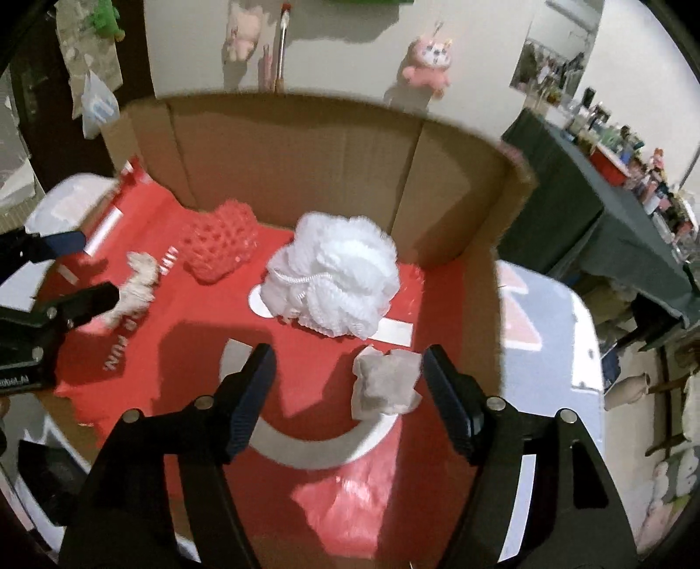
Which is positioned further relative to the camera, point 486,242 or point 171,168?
point 171,168

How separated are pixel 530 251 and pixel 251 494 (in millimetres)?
860

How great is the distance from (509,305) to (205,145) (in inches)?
12.84

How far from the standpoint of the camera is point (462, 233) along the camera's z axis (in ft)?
0.68

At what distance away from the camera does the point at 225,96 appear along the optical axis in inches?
6.05

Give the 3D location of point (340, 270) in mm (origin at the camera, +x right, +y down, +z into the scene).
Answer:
(-4, -6, 169)

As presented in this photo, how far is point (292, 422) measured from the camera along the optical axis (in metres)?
0.16

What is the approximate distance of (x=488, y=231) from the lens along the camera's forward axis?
18.0cm

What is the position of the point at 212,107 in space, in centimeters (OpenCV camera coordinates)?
(-10.7, -13.6, 16.2)

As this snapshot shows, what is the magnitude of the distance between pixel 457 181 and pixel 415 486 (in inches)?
8.35

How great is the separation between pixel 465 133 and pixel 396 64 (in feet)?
3.23

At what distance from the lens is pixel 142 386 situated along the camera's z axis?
15.6 centimetres

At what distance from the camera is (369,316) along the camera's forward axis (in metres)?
0.17

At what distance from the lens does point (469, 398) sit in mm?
73

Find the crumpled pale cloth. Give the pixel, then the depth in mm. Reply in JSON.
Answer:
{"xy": [384, 383], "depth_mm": 176}

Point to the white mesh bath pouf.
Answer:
[335, 273]

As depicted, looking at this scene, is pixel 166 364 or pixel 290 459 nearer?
pixel 290 459

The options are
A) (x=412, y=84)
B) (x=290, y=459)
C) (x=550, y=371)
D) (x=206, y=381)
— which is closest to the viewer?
(x=290, y=459)

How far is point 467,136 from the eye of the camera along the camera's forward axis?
5.63 inches

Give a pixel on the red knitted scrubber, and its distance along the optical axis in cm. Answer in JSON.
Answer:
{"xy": [218, 250], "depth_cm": 18.8}
